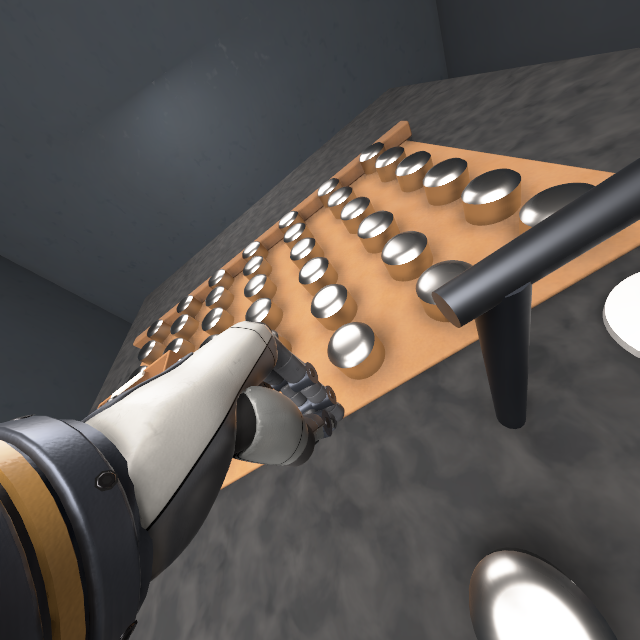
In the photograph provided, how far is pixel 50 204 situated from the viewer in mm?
1471

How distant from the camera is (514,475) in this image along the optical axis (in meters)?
0.261

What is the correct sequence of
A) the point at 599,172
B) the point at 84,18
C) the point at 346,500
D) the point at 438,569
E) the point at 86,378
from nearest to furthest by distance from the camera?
the point at 438,569
the point at 346,500
the point at 599,172
the point at 84,18
the point at 86,378

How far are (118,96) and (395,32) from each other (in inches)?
61.24

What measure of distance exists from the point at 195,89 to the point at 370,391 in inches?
71.70

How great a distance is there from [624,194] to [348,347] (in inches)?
12.33

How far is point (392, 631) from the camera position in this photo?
246 millimetres

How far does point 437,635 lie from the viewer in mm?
230

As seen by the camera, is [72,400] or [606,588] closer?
[606,588]

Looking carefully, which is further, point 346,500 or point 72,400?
point 72,400

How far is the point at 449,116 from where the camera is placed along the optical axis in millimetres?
783

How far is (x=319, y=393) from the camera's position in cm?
16.7

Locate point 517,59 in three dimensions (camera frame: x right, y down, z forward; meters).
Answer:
(0.951, -1.255, 1.177)

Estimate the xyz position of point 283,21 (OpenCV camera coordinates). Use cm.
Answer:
(-18.8, -153.6, 125.7)

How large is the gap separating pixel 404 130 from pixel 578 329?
815mm

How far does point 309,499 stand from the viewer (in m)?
0.361

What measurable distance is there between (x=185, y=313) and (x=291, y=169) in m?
1.282

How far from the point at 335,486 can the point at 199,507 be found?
1.132 ft

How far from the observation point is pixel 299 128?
1549mm

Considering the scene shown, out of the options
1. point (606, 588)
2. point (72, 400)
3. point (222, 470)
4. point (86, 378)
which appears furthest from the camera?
point (86, 378)

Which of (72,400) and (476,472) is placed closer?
(476,472)

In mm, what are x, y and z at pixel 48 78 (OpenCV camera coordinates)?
(-1311, -1166, 1180)

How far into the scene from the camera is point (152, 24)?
3.805ft
